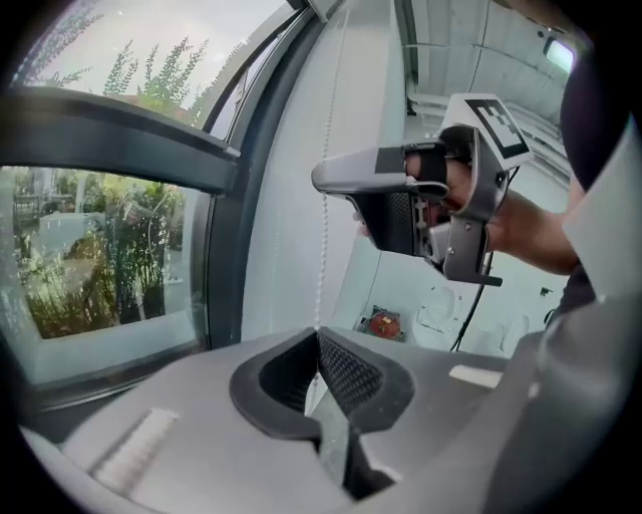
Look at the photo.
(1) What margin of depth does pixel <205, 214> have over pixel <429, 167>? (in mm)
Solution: 273
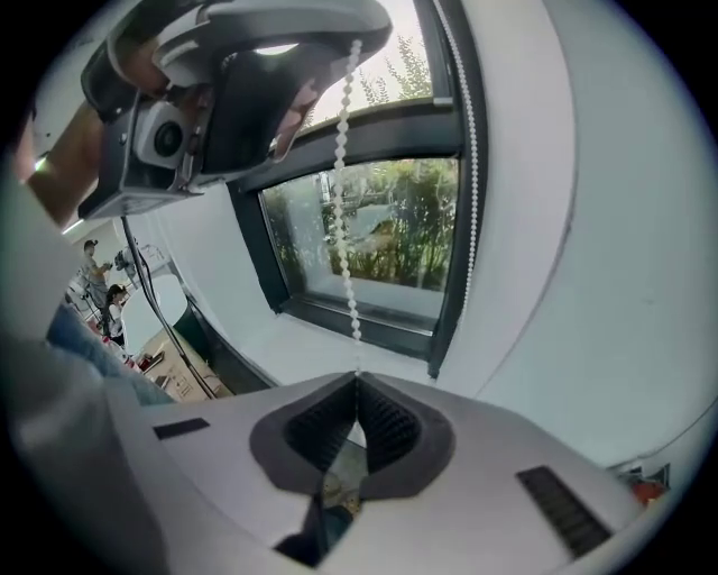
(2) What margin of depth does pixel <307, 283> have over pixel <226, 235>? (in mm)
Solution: 369
